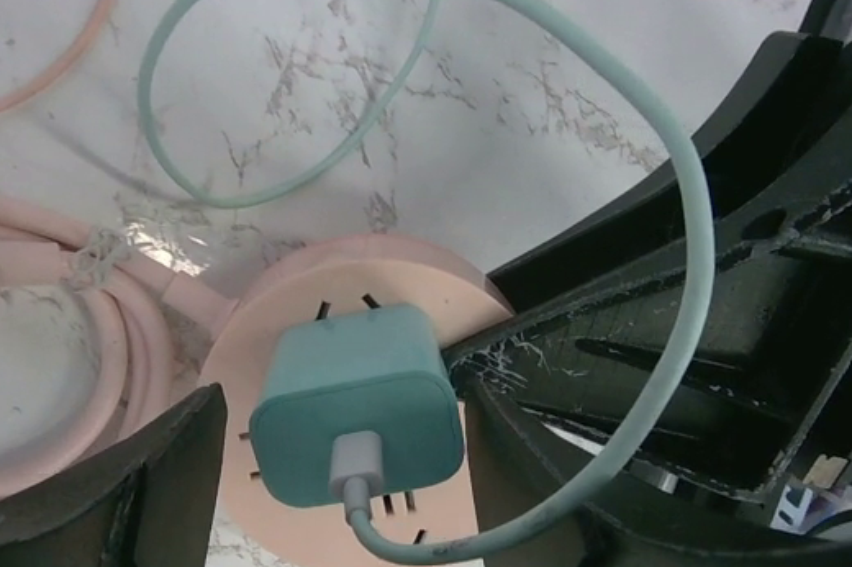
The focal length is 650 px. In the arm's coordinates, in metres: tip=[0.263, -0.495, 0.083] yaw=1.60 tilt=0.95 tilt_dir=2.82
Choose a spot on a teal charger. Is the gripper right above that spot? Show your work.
Teal charger: pixel (353, 372)
Where the gripper would land: (343, 399)
Offset right in the picture ≈ -0.005 m
Offset up in the picture ≈ 0.007 m
Picture right, in the arm's axes = (cos(yaw), sin(yaw)) = (cos(1.60), sin(1.60)) = (-0.029, 1.000)
Picture up, in the arm's axes = (-sin(yaw), cos(yaw)) = (-1.000, -0.029)
Move = offset right · picture right + offset up · picture up = -0.005 · (-0.029, 1.000) + 0.007 · (-1.000, -0.029) = (-0.007, -0.005) m
Goal = tip + move = (0.263, -0.495) + (-0.007, -0.005) = (0.256, -0.500) m
Distance to move = √((-0.007)² + (-0.005)²) = 0.009 m
Lined up (within 0.02 m)? 0.009 < 0.02, so yes
